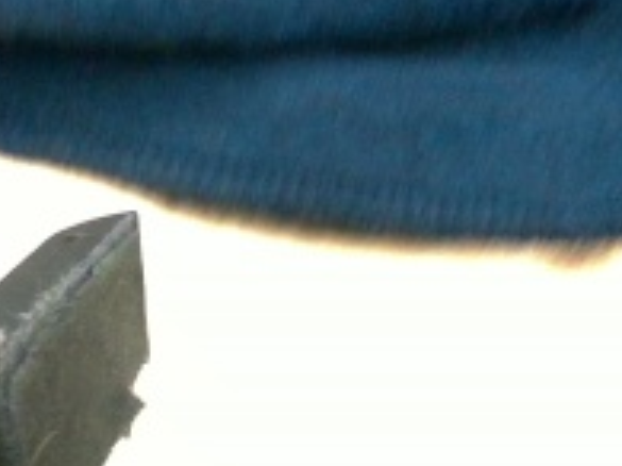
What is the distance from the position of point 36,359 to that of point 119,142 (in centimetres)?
8.1

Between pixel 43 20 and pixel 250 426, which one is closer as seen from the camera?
pixel 250 426

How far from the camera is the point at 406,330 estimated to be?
0.129m

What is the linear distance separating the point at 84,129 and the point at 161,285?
40 millimetres

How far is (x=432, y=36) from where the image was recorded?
15.4 cm

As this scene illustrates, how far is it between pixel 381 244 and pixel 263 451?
0.145 feet

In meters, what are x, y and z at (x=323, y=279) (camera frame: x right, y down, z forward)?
(0.003, 0.009, 0.134)

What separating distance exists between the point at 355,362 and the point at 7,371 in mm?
71

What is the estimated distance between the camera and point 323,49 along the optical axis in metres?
0.153

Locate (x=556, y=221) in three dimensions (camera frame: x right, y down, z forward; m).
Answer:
(0.049, -0.002, 0.136)

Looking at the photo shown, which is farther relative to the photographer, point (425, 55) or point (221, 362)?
point (425, 55)

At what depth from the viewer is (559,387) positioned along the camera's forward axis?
4.91 inches

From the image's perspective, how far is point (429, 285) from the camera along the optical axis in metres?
0.133

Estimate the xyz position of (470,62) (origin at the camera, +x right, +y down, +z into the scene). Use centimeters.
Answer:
(3.6, -3.8, 15.2)

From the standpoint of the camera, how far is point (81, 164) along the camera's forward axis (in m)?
0.143

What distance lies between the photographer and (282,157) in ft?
0.467

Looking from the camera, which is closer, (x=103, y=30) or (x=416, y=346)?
(x=416, y=346)

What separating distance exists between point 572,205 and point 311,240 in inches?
2.10

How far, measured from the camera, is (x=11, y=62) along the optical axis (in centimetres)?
15.3

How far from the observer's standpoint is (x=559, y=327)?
5.08 inches
